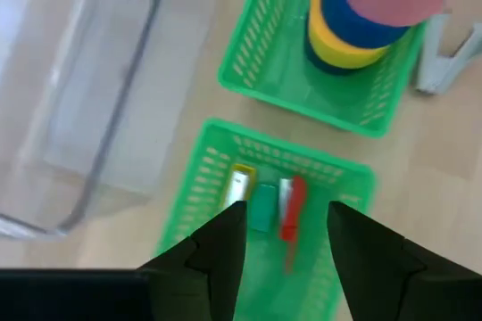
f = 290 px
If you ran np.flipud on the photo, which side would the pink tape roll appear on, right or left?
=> Right.
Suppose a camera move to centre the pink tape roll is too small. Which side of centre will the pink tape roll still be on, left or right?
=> Right.
